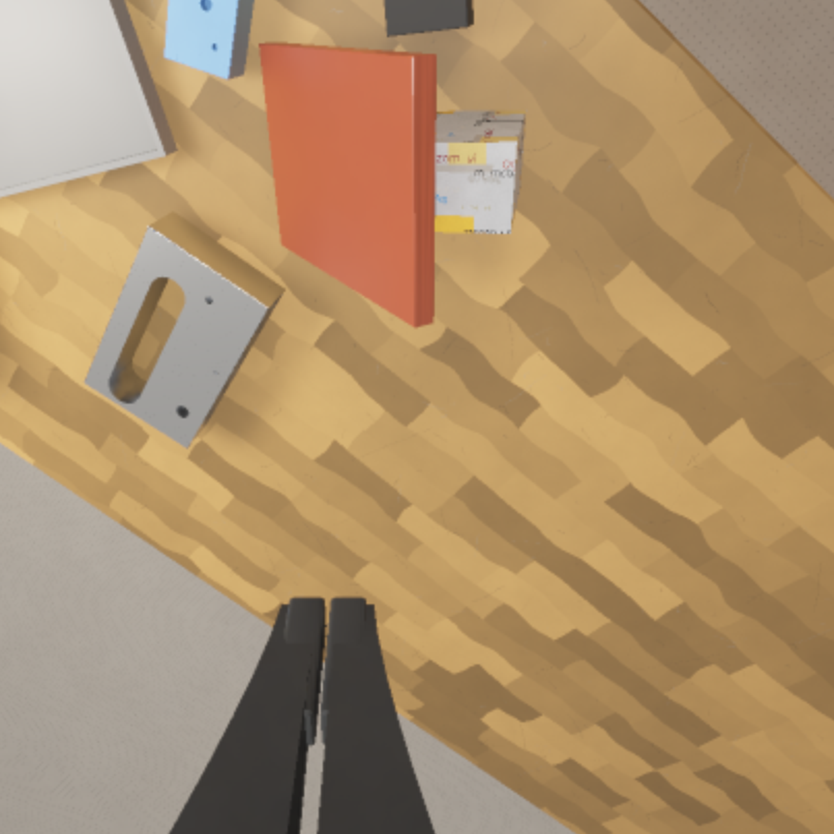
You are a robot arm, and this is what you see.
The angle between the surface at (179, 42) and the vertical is 90°.
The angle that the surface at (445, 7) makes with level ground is 0°.
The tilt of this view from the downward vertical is 32°.
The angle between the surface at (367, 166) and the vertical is 42°.
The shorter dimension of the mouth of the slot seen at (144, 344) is 3 centimetres.
